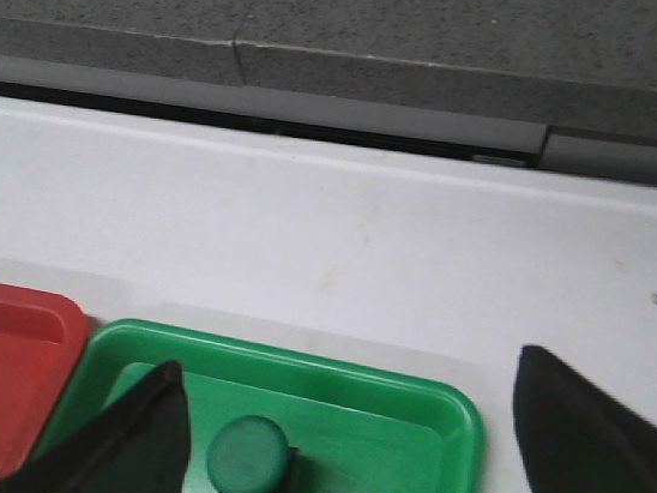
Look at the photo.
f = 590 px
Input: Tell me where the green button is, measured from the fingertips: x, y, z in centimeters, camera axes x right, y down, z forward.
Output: [-4.7, 7.2, 15.8]
